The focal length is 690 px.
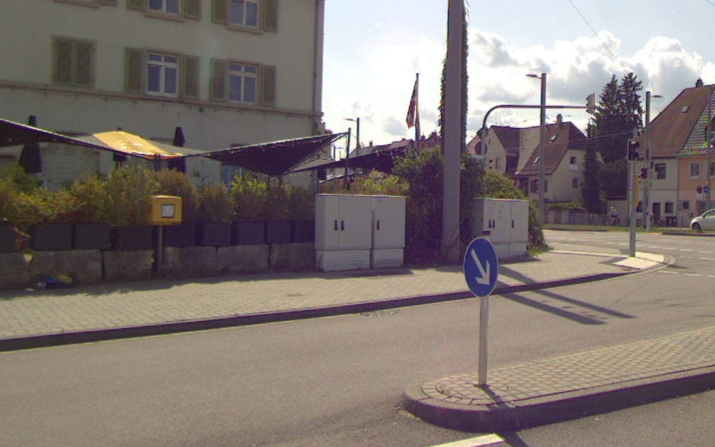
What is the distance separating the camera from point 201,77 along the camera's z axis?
1112 inches

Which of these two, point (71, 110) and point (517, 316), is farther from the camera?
point (71, 110)

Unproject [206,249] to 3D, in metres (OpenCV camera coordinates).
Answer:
(-2.71, 0.45, 13.15)

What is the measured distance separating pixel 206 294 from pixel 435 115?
391 inches

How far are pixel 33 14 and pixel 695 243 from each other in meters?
24.1

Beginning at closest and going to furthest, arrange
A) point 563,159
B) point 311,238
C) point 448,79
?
point 311,238 → point 448,79 → point 563,159

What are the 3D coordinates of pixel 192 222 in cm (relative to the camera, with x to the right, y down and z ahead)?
(-303, -4, 1342)

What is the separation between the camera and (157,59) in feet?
90.8

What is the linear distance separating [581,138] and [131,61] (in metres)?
59.6

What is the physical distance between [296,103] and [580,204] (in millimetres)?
43405

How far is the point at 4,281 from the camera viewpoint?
11417mm

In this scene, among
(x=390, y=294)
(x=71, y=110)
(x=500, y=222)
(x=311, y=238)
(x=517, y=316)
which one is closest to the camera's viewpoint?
(x=517, y=316)

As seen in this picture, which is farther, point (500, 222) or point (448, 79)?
point (500, 222)

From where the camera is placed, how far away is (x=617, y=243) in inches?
847

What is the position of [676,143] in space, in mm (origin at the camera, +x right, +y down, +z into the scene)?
(28413, -6793, 58009)

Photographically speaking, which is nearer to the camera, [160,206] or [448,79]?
[160,206]

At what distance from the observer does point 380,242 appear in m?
14.8

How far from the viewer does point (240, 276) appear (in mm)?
12403

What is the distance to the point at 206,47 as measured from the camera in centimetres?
2825

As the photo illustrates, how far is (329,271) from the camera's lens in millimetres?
13387

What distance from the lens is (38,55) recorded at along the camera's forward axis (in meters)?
25.8

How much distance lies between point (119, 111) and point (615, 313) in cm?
2255

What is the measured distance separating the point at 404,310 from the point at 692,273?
6982 millimetres
